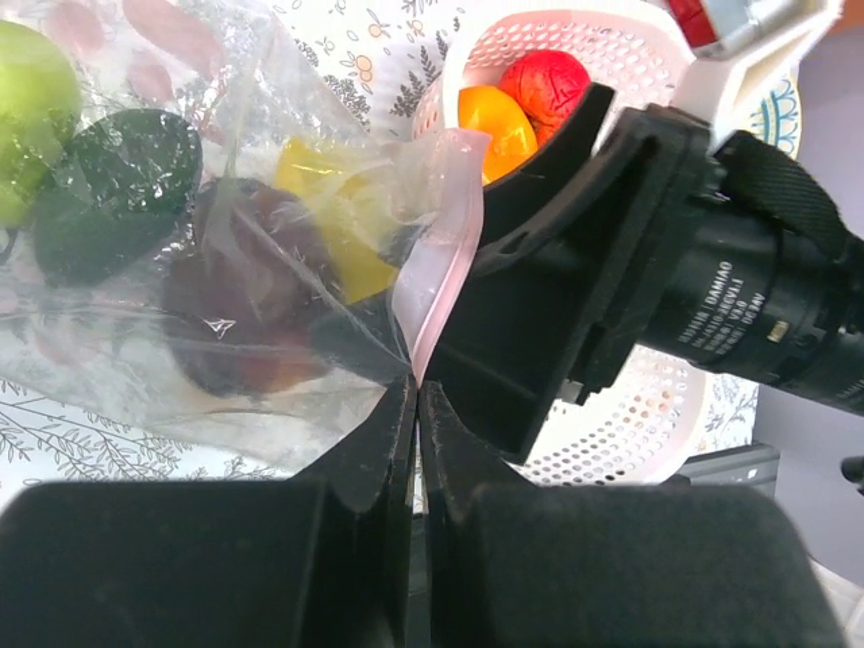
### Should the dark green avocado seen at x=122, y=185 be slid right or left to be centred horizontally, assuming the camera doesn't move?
Right

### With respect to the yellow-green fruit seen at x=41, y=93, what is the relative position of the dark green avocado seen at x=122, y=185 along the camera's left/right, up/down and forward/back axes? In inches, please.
1.0 inches right, 1.4 inches down and 0.8 inches forward

